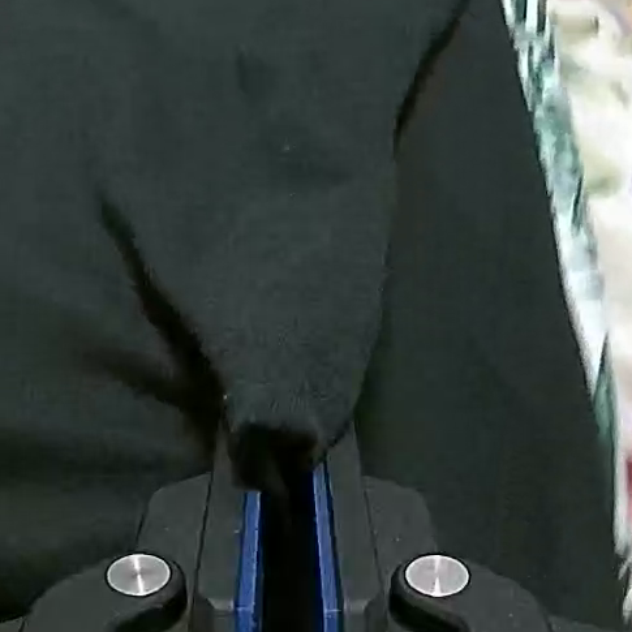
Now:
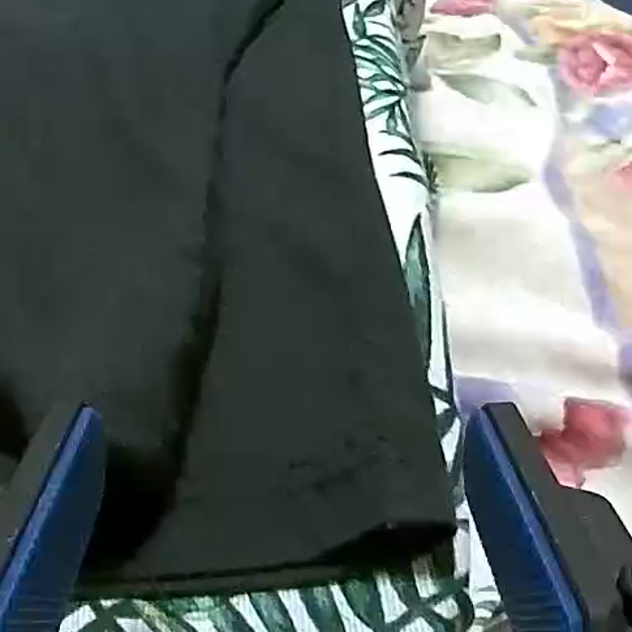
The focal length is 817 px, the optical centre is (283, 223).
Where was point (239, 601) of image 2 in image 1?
out of view
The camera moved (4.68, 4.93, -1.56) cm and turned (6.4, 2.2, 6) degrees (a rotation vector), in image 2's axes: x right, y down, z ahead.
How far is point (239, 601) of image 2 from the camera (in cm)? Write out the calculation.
Match in image 1: out of view, so can't triangulate
Estimated depth ≈ 14.8 cm
